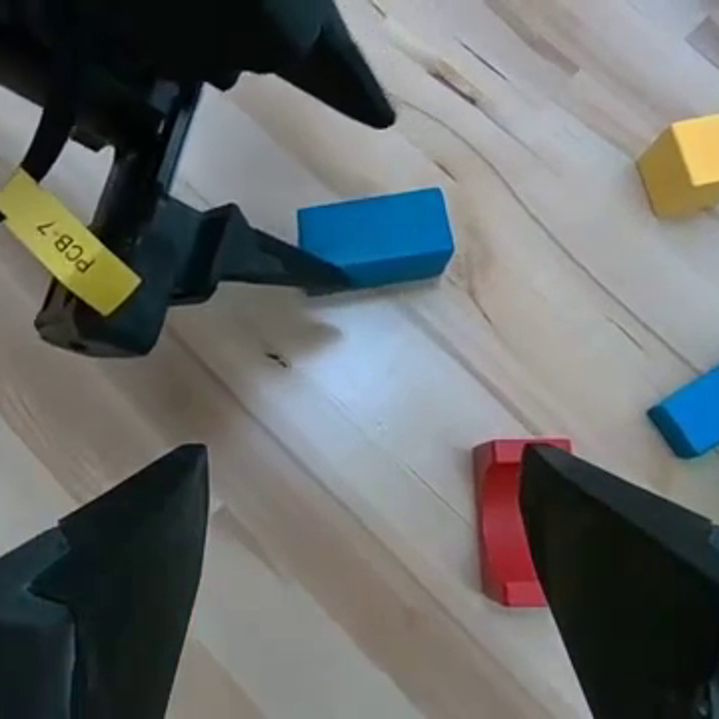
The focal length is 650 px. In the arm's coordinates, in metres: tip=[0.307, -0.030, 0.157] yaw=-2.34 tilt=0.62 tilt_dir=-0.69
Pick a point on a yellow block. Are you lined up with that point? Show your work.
Yellow block: at (698, 166)
Spot straight below the gripper: (348, 507)
Offset right in the image: about 0.146 m
Offset up in the image: about 0.136 m
Image right, in the arm's axes = (cos(yaw), sin(yaw)) = (cos(-2.34), sin(-2.34)) = (-0.696, -0.718)
Image up, in the arm's axes = (-sin(yaw), cos(yaw)) = (0.718, -0.696)
Move = offset right * image right + offset up * image up = 0.146 * (-0.696, -0.718) + 0.136 * (0.718, -0.696) = (-0.004, -0.199) m
Goal = tip + move = (0.307, -0.030) + (-0.004, -0.199) = (0.303, -0.229) m
Distance to move = sqrt((-0.004)^2 + (-0.199)^2) = 0.199 m
Lined up (within 0.02 m)? 0.199 >= 0.02, so no
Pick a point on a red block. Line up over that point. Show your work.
Red block: at (512, 586)
Spot straight below the gripper: (348, 507)
Offset right in the image: about 0.059 m
Offset up in the image: about -0.029 m
Image right, in the arm's axes = (cos(yaw), sin(yaw)) = (cos(-2.34), sin(-2.34)) = (-0.696, -0.718)
Image up, in the arm's axes = (-sin(yaw), cos(yaw)) = (0.718, -0.696)
Move = offset right * image right + offset up * image up = 0.059 * (-0.696, -0.718) + (-0.029) * (0.718, -0.696) = (-0.062, -0.022) m
Goal = tip + move = (0.307, -0.030) + (-0.062, -0.022) = (0.245, -0.052) m
Distance to move = sqrt((-0.062)^2 + (-0.022)^2) = 0.066 m
Lined up before moving (within 0.02 m)? 0.066 >= 0.02, so no
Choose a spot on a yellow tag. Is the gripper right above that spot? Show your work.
Yellow tag: at (62, 242)
Spot straight below the gripper: (348, 507)
Offset right in the image: about -0.075 m
Offset up in the image: about 0.063 m
Image right, in the arm's axes = (cos(yaw), sin(yaw)) = (cos(-2.34), sin(-2.34)) = (-0.696, -0.718)
Image up, in the arm's axes = (-sin(yaw), cos(yaw)) = (0.718, -0.696)
Move = offset right * image right + offset up * image up = -0.075 * (-0.696, -0.718) + 0.063 * (0.718, -0.696) = (0.097, 0.010) m
Goal = tip + move = (0.307, -0.030) + (0.097, 0.010) = (0.404, -0.020) m
Distance to move = sqrt(0.097^2 + 0.010^2) = 0.098 m
Lined up (within 0.02 m)? 0.098 >= 0.02, so no
